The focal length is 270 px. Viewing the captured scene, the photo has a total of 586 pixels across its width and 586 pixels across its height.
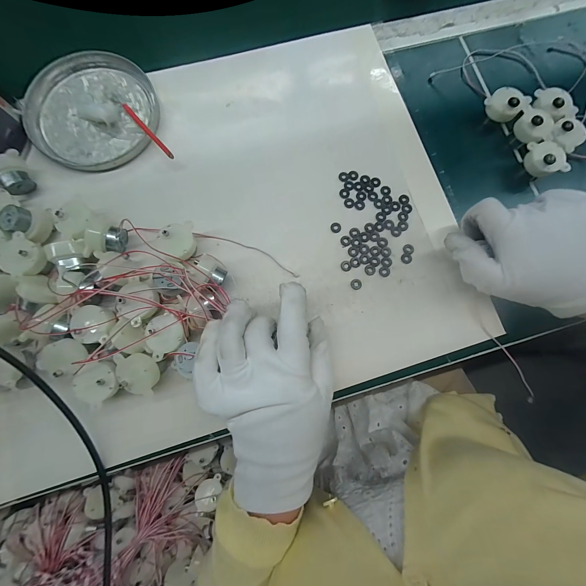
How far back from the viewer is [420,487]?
19.9cm

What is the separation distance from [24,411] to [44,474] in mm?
75

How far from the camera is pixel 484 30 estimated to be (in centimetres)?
31.5

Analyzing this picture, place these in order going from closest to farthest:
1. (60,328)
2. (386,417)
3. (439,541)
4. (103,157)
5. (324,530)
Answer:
(439,541)
(324,530)
(60,328)
(103,157)
(386,417)

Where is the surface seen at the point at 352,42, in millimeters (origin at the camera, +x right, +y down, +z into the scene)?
(69, -291, 311)

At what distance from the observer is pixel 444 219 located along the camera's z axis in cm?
27.7

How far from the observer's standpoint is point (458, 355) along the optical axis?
0.836 feet

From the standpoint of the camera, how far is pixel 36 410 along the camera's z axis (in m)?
0.254

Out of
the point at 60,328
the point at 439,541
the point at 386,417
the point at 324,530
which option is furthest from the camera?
the point at 386,417

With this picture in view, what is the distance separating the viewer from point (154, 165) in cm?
27.8

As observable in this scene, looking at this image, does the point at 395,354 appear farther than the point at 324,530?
Yes

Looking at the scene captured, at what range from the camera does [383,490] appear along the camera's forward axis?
0.705 ft

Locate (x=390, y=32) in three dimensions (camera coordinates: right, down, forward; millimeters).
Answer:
(114, -305, 314)

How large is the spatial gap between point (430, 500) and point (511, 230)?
0.215m

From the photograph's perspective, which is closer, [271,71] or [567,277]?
[567,277]

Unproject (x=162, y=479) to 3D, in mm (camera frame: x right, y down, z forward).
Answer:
(-153, 218, 313)

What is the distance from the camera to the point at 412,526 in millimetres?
176

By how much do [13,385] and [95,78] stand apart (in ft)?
1.043

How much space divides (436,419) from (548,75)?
0.406 metres

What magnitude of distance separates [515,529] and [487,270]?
0.583 feet

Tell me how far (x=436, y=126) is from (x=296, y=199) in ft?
0.594

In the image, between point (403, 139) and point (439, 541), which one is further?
point (403, 139)

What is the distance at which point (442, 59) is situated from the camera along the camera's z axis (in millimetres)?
310
